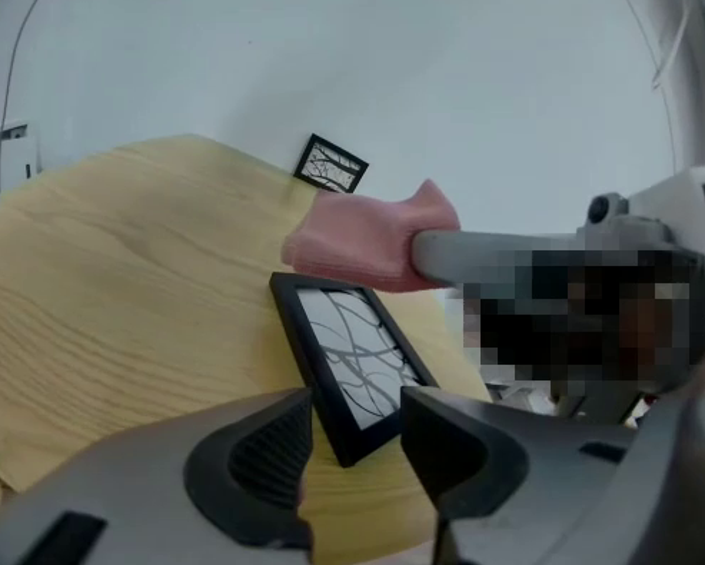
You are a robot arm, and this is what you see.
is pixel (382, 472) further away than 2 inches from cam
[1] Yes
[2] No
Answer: [1]
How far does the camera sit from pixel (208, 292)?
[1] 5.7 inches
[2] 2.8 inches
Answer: [1]
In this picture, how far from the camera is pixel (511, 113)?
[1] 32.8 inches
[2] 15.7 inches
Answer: [2]
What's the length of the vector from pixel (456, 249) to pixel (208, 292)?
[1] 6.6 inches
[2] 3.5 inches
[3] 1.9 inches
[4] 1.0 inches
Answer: [1]
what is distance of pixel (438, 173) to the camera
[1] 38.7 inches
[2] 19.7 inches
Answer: [2]
